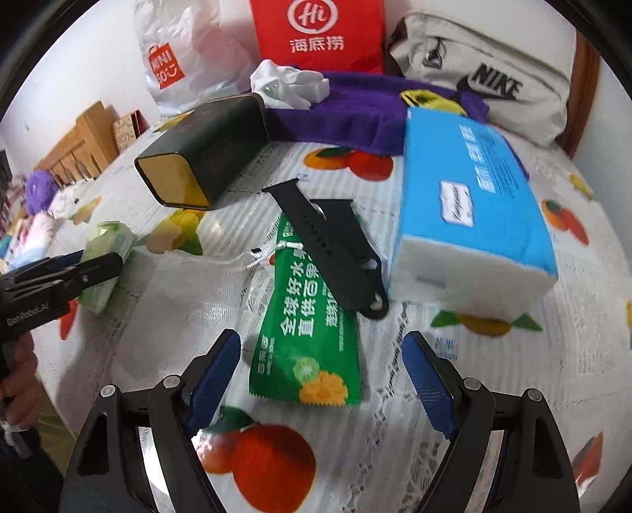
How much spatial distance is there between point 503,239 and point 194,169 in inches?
7.77

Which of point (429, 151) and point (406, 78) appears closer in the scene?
point (429, 151)

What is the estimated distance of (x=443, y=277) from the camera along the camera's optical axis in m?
0.10

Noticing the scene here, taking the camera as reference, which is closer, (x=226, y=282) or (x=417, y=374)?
(x=417, y=374)

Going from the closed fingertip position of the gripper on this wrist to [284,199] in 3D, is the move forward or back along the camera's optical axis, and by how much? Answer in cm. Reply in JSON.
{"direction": "forward", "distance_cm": 4.9}

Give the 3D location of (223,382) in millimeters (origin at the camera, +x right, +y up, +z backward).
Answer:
(-40, -47, -87)

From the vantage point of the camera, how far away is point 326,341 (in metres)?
0.12

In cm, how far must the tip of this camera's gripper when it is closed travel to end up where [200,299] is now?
8.2

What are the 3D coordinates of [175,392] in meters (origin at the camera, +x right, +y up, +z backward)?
(-0.048, -0.041, -0.062)

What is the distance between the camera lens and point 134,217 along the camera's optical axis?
202 mm

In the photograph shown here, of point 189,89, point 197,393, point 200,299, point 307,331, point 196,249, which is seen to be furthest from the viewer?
point 189,89

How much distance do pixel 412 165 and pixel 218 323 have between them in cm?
14.1

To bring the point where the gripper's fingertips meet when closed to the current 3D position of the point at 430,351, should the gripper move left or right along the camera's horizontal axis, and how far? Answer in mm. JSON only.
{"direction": "right", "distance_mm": 44}

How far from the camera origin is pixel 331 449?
93mm

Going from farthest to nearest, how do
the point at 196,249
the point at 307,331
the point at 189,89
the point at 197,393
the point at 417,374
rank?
the point at 189,89 → the point at 196,249 → the point at 307,331 → the point at 417,374 → the point at 197,393

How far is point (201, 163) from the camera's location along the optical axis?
0.16 metres

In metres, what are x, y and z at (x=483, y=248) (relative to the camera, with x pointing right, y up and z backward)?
(0.066, 0.008, -0.083)

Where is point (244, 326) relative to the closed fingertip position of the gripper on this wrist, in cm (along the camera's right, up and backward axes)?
(-4.5, 0.3, -0.2)

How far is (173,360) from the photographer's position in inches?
4.75

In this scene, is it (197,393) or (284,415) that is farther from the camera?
(284,415)

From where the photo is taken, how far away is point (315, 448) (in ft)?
0.31

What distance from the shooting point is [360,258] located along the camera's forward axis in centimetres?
14.3

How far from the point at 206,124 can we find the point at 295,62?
31.6 cm

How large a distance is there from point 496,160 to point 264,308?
0.559 ft

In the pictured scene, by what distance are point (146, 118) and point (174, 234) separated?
0.79 metres

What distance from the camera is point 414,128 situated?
0.459 feet

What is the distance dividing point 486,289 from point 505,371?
0.181 ft
